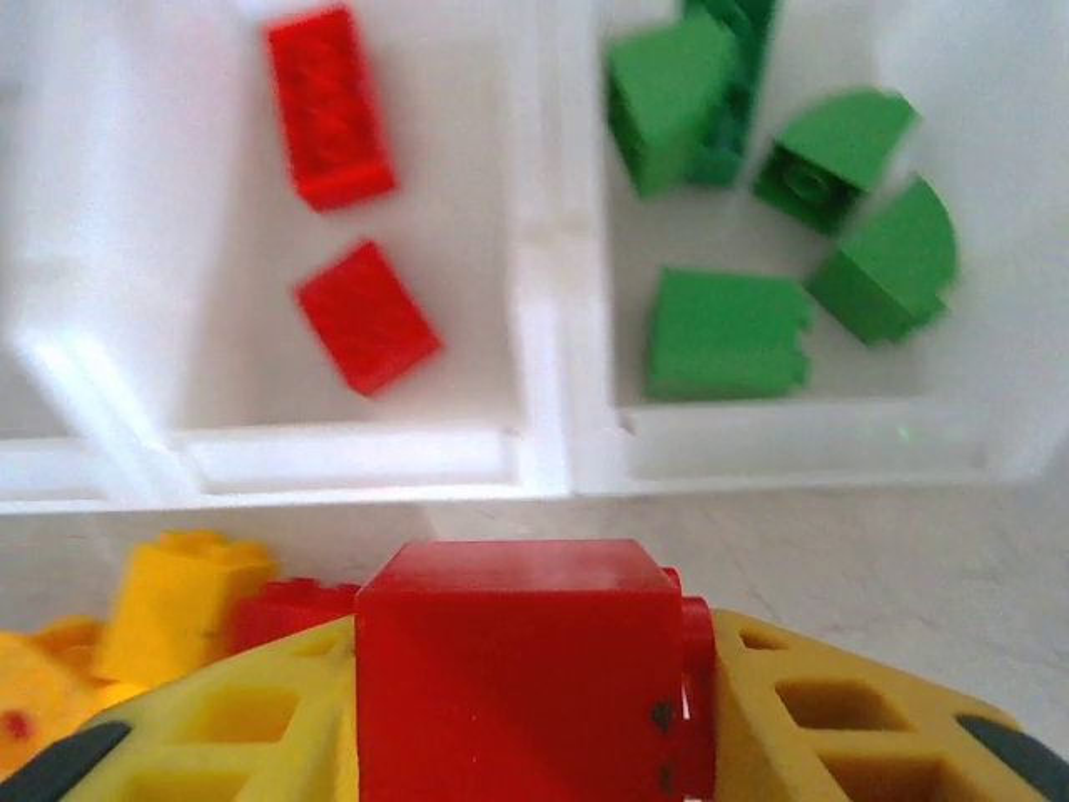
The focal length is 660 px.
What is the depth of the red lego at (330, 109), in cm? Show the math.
Actual size: about 3.1 cm
Endpoints: (283, 120), (374, 99)
Apparent size = sqrt((374 - 283)^2 + (120 - 99)^2) = 93 px
Distance = focal length * actual size / apparent size = 660 * 3.1 / 93 = 22.0 cm
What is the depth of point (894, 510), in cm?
19.9
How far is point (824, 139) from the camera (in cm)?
18.6
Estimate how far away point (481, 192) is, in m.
0.23
